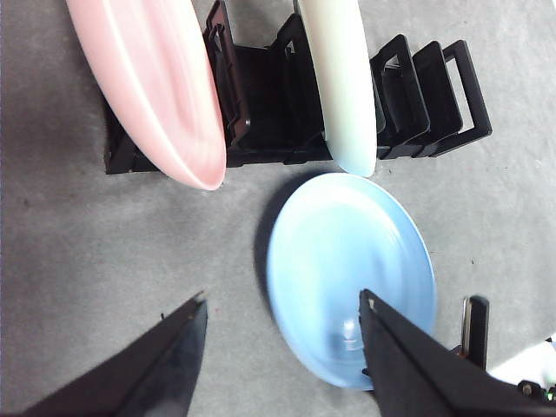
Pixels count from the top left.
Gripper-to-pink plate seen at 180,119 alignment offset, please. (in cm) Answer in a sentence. For the TCP to aim directly at the pink plate seen at 180,119, the required in-plane correction is 7.7cm to the left and 3.1cm up.
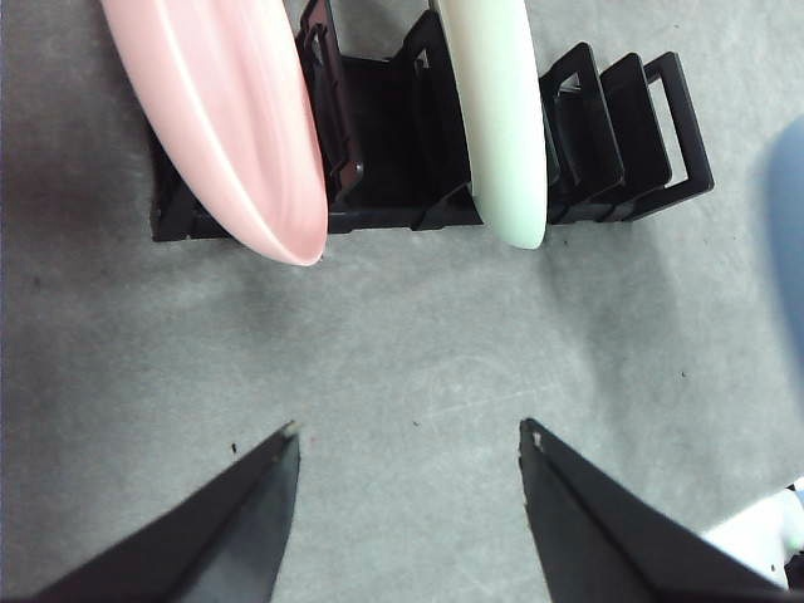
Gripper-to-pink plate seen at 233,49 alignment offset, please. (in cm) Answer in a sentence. For the TCP to aim directly at the pink plate seen at 233,49, the required in-plane correction is 8.9cm to the left and 8.9cm up.
